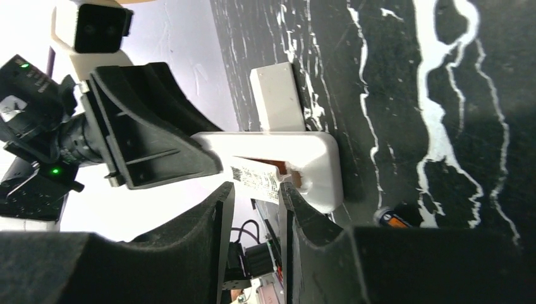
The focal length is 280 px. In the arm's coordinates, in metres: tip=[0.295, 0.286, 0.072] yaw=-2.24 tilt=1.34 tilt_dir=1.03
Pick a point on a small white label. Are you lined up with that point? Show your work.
Small white label: at (14, 104)
Where the gripper would land, going straight down: (326, 171)
Error right in the image ≈ -0.141 m
Error up in the image ≈ -0.036 m, ignoring height (the point only appears above the landing spot because of the viewpoint)
Image right, in the arm's axes = (cos(yaw), sin(yaw)) = (cos(-2.24), sin(-2.24)) = (-0.620, -0.784)
Image up, in the arm's axes = (-sin(yaw), cos(yaw)) = (0.784, -0.620)
Move = error right × image right + error up × image up = -0.141 × (-0.620, -0.784) + (-0.036) × (0.784, -0.620) = (0.059, 0.133) m
Goal = tip + move = (0.295, 0.286) + (0.059, 0.133) = (0.354, 0.419) m
Distance to move = √(0.059² + 0.133²) = 0.145 m
Lined up (within 0.02 m)? 0.145 ≥ 0.02, so no
